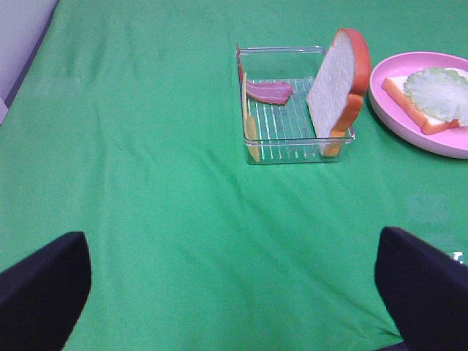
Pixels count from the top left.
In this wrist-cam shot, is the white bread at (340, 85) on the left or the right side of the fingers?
Right
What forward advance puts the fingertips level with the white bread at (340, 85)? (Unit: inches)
About 12.4 inches
